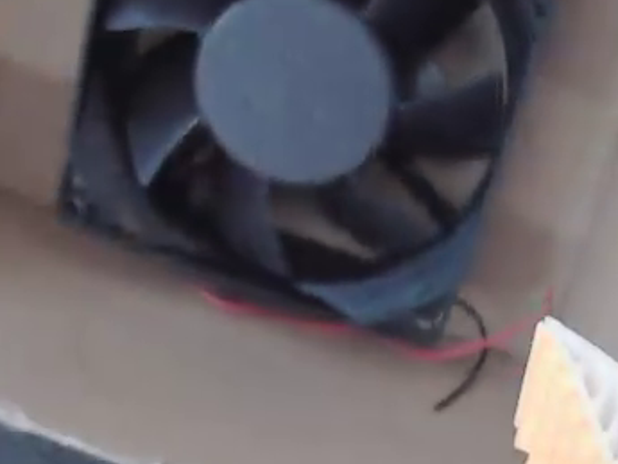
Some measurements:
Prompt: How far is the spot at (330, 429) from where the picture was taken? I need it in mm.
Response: That's 206 mm.

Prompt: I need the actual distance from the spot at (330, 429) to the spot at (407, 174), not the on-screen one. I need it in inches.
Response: It's about 2.3 in.

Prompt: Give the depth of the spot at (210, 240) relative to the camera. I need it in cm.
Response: Depth: 22.4 cm.

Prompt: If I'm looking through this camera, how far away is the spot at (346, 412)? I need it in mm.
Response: The camera is 213 mm from the spot at (346, 412).

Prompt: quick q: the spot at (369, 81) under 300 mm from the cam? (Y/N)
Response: Y

